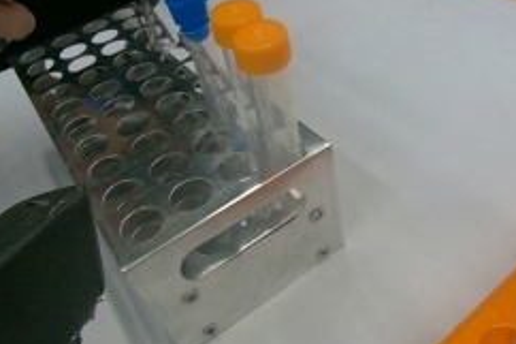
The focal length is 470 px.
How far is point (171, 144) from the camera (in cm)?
22.2
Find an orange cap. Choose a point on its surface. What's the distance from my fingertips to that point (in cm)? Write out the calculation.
Where the fingertips would meet: at (332, 229), depth ≈ 11.2 cm
Orange cap: at (261, 37), depth ≈ 16.6 cm
Ahead = object depth − fingertip depth = 16.6 − 11.2 = 5.4 cm
Right of the fingertips ≈ -2.1 cm
Down from the fingertips ≈ -6.6 cm
Straight-line distance = √(ahead² + right² + down²) = √(5.4² + (-2.1)² + (-6.6)²) = 8.8 cm
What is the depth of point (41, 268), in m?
0.069
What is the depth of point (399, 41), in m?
0.388
